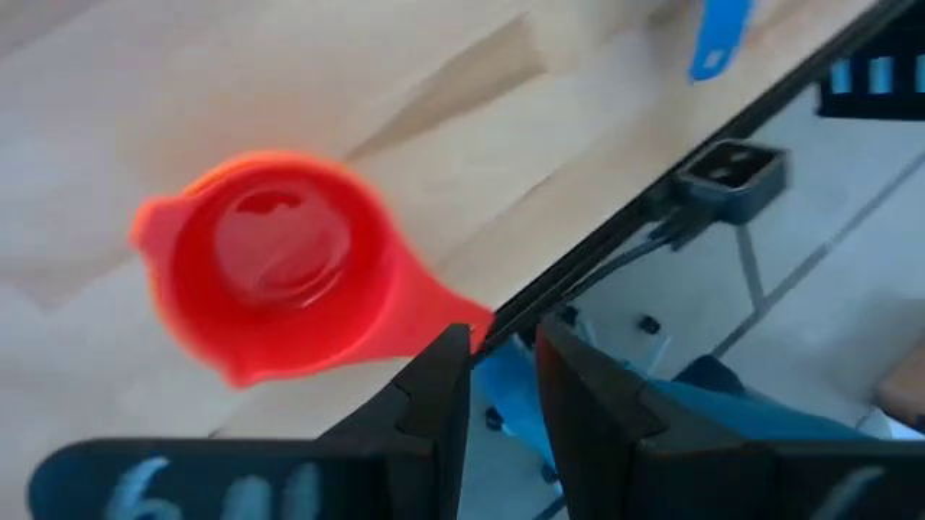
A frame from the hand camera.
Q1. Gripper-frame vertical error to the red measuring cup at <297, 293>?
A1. down by 29 mm

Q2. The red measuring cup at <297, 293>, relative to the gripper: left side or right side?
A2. left

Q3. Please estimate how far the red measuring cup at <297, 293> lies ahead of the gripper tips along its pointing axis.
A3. 97 mm

